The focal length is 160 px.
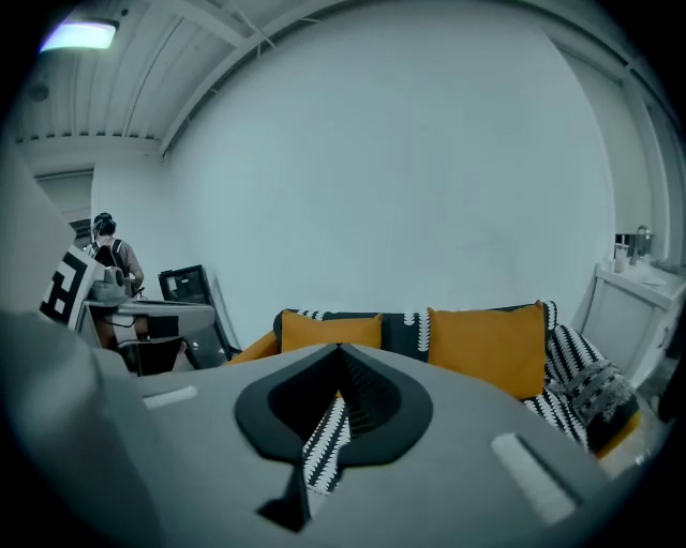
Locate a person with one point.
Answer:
(108,254)

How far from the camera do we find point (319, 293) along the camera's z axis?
0.878 metres

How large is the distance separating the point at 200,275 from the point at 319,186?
3.974 ft

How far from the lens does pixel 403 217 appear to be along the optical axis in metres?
0.654

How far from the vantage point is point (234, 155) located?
0.889 m

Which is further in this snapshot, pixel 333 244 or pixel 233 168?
pixel 233 168

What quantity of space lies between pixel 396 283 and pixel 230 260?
1.168m

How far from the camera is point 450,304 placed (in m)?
0.655

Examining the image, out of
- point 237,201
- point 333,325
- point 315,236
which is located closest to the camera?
point 333,325

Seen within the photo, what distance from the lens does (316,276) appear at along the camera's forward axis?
0.860m

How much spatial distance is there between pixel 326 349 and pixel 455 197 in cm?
75.4

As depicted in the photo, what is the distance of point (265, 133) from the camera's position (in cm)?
77.4

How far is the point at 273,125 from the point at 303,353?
1207 millimetres

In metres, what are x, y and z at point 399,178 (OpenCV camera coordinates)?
(0.244, -0.396, 0.620)

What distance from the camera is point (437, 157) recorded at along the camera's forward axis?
54.4 centimetres

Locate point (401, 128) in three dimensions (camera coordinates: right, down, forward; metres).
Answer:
(0.261, -0.628, 0.559)

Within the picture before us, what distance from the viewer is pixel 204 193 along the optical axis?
1.076 metres

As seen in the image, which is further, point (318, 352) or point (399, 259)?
point (399, 259)
